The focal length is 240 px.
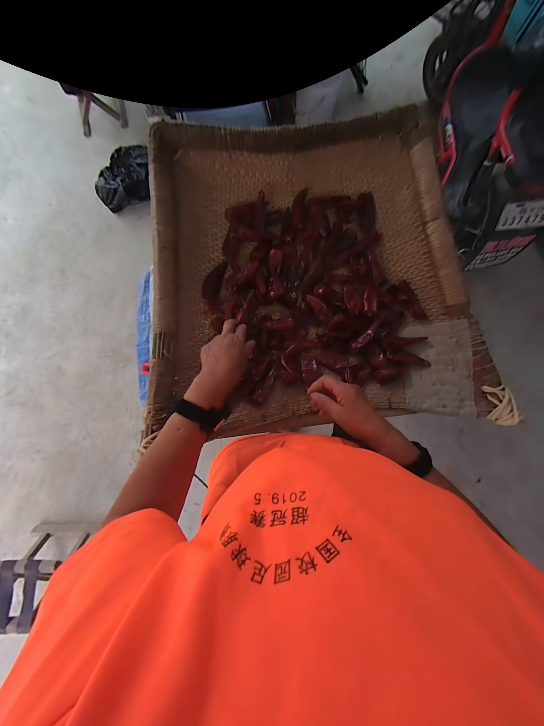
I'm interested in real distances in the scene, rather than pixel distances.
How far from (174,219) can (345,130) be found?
1.291ft

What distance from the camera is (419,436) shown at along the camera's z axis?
1229 mm

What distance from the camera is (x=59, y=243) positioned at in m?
1.37

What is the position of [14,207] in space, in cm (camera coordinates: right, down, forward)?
(-150.6, -90.6, 142.2)

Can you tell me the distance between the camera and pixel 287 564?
161mm

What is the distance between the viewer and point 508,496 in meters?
1.20

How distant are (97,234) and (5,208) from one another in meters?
0.58

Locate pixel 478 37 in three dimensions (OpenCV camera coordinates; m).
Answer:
(0.984, -1.554, 1.161)

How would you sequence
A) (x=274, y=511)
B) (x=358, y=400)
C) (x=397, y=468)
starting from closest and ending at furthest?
(x=274, y=511)
(x=397, y=468)
(x=358, y=400)

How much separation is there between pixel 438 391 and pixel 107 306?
1.55 metres

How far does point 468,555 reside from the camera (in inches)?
6.94

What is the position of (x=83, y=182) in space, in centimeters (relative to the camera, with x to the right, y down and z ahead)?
(-112.1, -107.5, 144.6)

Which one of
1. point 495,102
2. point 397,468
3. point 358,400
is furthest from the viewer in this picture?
point 495,102

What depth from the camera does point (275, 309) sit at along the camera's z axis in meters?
0.54

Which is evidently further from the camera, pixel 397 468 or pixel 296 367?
pixel 296 367

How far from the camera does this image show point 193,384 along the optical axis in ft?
1.17

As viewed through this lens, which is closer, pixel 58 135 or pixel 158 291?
pixel 158 291

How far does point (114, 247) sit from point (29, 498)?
1319 millimetres

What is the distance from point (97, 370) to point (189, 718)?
1.42 m

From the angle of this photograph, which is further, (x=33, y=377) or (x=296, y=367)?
(x=33, y=377)

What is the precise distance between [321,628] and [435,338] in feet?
1.72

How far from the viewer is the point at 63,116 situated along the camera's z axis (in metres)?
1.53

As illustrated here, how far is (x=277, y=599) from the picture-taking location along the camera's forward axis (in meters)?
0.14
